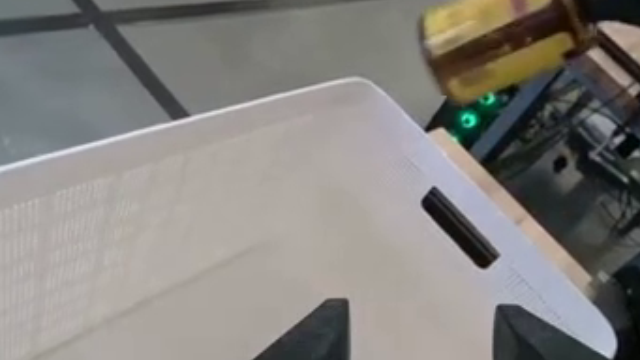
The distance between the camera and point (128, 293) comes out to 48 centimetres.
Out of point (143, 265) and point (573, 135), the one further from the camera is point (573, 135).
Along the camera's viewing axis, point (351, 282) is 57 centimetres out.
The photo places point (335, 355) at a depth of 8 centimetres.
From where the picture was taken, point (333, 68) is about 258 centimetres away.
